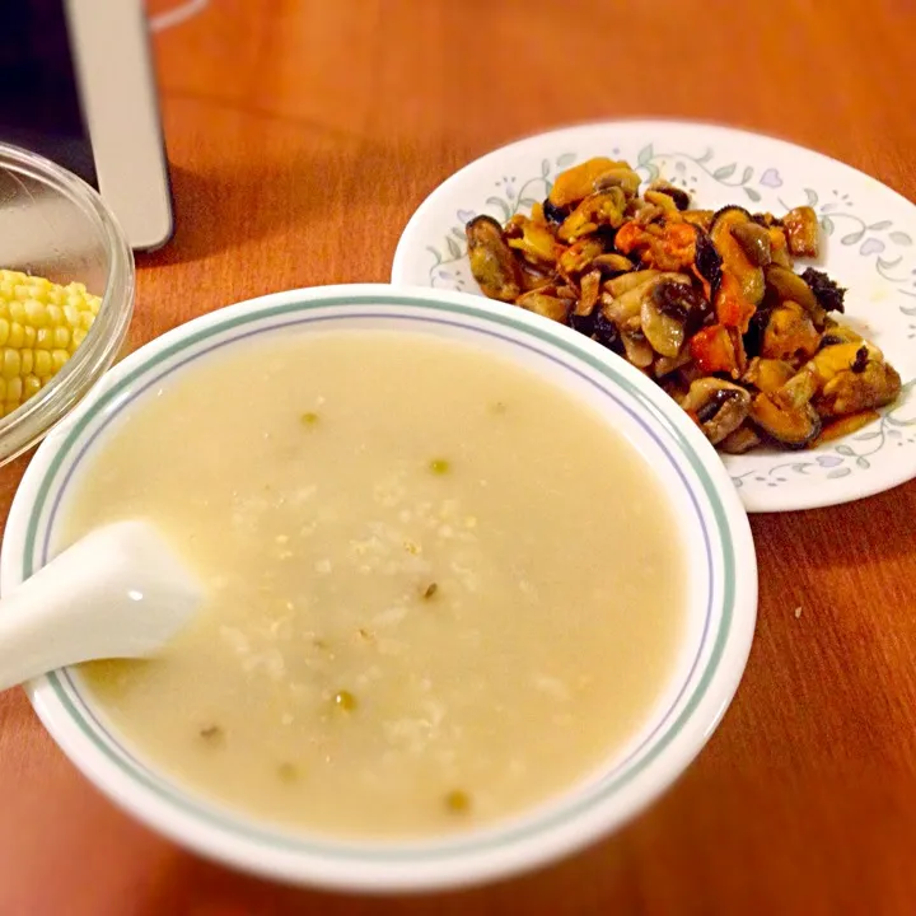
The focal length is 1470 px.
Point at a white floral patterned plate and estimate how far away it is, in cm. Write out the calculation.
Pixel: (720, 182)
Edge pixels: (495, 152), (915, 365)
Span in the image = sqrt((915 - 495)^2 + (365 - 152)^2) = 471 px
Physical span: about 14.8 cm
Depth = focal length * physical span / span in the image = 1470 * 14.8 / 471 = 46.2 cm
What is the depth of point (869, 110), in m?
0.54
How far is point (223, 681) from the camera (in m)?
0.32
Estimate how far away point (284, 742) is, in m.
0.32
